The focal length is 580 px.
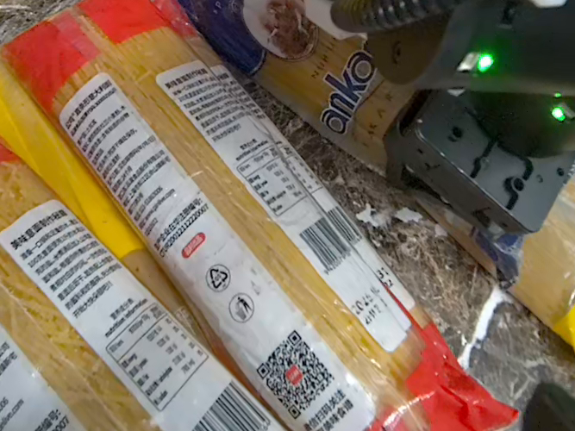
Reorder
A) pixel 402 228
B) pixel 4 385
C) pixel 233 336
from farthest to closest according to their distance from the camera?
pixel 402 228 > pixel 233 336 > pixel 4 385

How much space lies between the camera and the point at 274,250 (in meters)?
0.262

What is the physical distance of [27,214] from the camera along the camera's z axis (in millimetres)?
241

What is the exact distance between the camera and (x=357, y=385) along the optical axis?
24.7cm

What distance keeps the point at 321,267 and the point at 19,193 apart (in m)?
0.135

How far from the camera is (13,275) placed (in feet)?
0.759

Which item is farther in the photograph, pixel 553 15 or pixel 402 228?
pixel 402 228

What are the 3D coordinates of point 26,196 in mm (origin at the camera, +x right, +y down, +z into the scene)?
(-115, -8, 248)

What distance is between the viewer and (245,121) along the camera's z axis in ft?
0.957

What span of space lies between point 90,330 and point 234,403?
60 millimetres

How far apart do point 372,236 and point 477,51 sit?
207 mm

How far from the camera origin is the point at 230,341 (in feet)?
0.837

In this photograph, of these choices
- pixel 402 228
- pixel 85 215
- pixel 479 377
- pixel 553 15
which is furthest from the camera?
pixel 402 228

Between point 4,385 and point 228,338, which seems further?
point 228,338

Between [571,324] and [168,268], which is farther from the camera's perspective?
[571,324]

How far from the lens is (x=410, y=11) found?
13.4 centimetres

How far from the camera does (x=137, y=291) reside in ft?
0.801

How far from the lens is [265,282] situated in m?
0.255

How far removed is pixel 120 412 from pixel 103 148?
0.112 meters

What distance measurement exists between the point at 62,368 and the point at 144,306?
3.6cm

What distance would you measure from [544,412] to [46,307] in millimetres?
184

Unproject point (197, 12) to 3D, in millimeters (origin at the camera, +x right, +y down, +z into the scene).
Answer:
(-56, -117, 339)

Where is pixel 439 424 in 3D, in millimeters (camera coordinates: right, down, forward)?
(59, 74, 259)
